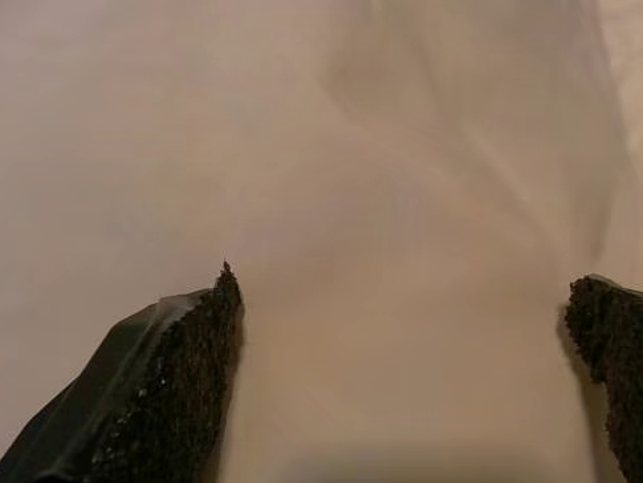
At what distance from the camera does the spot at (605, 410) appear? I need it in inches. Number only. 4.0
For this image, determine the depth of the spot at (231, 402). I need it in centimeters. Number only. 10.0
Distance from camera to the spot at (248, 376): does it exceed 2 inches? yes
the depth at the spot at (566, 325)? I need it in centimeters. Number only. 10.5
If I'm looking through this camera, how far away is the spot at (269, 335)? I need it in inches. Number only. 4.1
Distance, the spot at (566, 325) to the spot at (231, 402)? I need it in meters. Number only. 0.068
